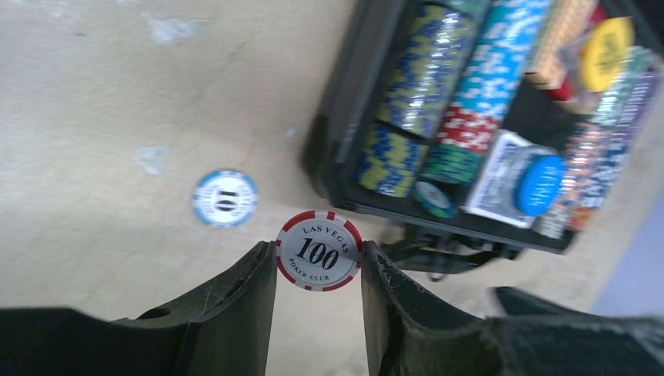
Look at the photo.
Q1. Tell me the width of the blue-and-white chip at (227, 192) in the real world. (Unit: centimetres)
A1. Somewhere near 4 centimetres.

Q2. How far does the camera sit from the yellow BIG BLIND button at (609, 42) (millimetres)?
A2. About 235 millimetres from the camera.

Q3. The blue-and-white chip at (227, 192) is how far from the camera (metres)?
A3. I'd say 0.22 metres.

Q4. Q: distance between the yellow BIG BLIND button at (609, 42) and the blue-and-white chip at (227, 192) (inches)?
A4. Roughly 11 inches in a straight line.

